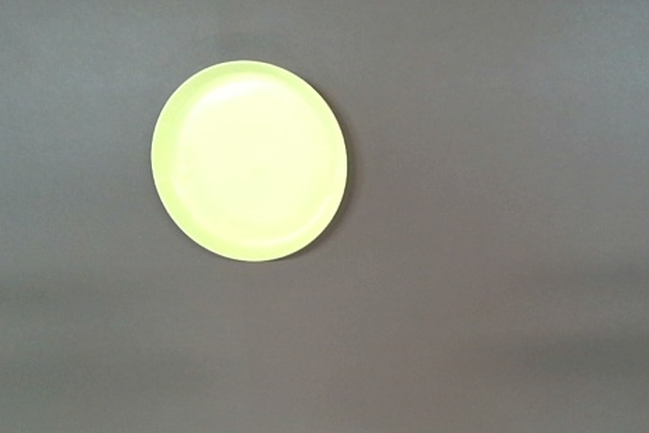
width of the yellow plate at column 249, row 153 in scene: 7.3 inches
the yellow plate at column 249, row 153 depth: 20.4 inches
